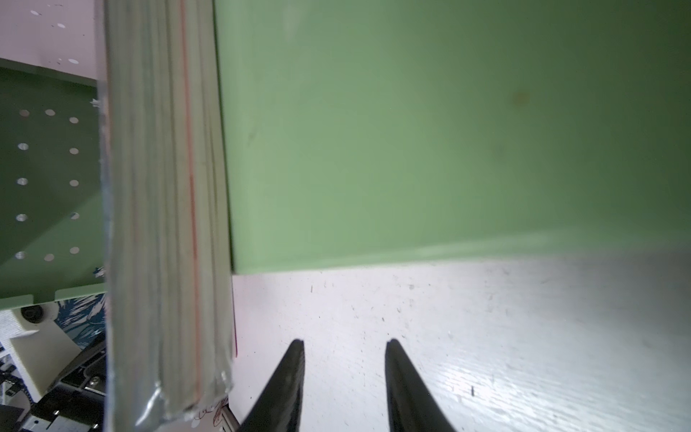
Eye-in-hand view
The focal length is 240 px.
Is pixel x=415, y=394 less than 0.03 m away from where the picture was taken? no
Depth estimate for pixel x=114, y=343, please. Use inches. 2.1 in.
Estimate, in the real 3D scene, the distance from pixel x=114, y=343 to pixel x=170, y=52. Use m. roughly 0.072 m
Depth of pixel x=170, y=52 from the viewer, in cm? Its depth is about 7.0 cm.
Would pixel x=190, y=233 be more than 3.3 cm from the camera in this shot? yes
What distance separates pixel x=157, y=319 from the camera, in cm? About 5.9 cm.
